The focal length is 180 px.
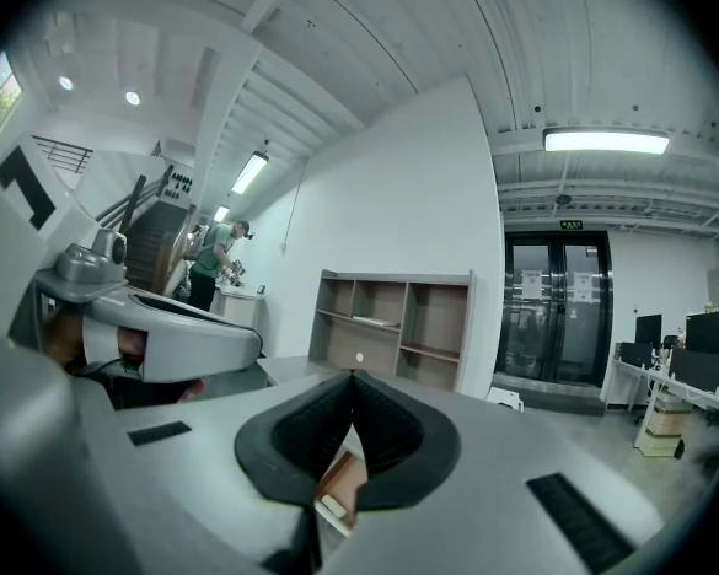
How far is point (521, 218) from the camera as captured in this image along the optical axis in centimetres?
226.8

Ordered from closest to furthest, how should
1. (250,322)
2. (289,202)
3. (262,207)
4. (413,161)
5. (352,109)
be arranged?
(413,161) → (352,109) → (250,322) → (289,202) → (262,207)

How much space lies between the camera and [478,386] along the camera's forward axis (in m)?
0.630

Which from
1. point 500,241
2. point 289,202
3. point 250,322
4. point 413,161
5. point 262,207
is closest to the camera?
point 500,241

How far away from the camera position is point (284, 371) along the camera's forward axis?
88.1cm

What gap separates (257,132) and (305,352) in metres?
2.407

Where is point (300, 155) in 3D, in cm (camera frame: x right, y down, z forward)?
(-74.4, -168.1, 197.8)

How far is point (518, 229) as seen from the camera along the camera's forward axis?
250.8cm

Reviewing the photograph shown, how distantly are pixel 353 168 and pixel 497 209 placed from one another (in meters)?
1.139

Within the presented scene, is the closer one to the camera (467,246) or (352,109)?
(467,246)

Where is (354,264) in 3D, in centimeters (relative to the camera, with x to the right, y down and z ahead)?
(-3.1, -14.5, 117.7)

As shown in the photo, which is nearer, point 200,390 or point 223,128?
point 200,390

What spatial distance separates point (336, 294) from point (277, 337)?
91.2 centimetres

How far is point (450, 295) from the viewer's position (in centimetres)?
77.0

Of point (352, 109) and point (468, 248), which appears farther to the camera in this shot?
point (352, 109)

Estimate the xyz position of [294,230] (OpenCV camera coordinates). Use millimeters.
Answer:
(-674, -591, 1802)

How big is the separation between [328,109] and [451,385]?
2.308 metres

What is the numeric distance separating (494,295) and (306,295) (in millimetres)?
1266

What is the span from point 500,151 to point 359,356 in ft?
7.028

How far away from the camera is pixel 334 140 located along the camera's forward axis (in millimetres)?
1662

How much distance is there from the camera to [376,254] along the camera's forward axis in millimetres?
1073

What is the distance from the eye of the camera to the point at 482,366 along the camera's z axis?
25.16 inches

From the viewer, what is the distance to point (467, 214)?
2.514 feet
